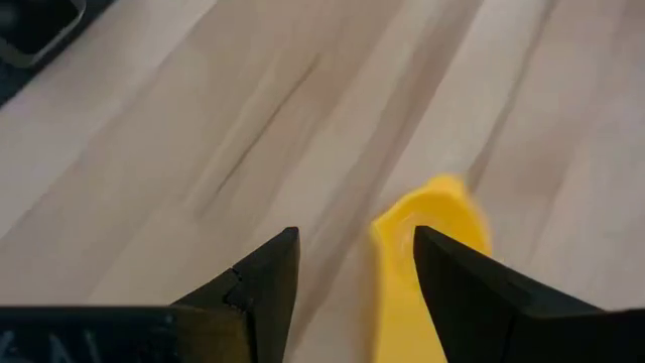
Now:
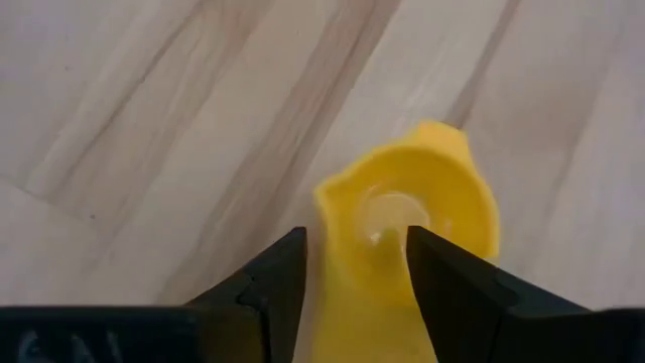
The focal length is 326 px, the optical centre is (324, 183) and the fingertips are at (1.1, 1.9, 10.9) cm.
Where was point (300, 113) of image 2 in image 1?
[371, 163]
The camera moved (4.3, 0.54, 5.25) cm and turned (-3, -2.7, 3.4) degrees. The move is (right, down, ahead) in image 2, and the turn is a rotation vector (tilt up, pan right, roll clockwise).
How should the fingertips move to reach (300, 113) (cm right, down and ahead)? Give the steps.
Match in image 1: (371, 163)
Lens distortion: small
With the camera's turn undone = (371, 163) rotated by (3, 2.7, -3.4) degrees = (385, 142)
Parallax in x = 385 - 300 = 85 px
Pixels from centre = 385 - 324 = 61 px
Depth = (focal length * move right - pixels from centre * move ahead) / parallax = (326 * 4.3 - 61 * 5.25) / 85 = (1401.8 - 320.25) / 85 = 1081.55 / 85 = 12.7 cm
Right of the camera = (x - centre x) * depth / focal length = (300 - 324) * 12.7 / 326 = -0.9 cm
Down from the camera = (y - centre y) * depth / focal length = (113 - 183) * 12.7 / 326 = -2.7 cm
From the fingertips = (right, down, depth) - fingertips = (-0.9, -2.7, 12.7) - (1.1, 1.9, 10.9) = (-2.0, -4.6, 1.8) cm
Between the fingers? no
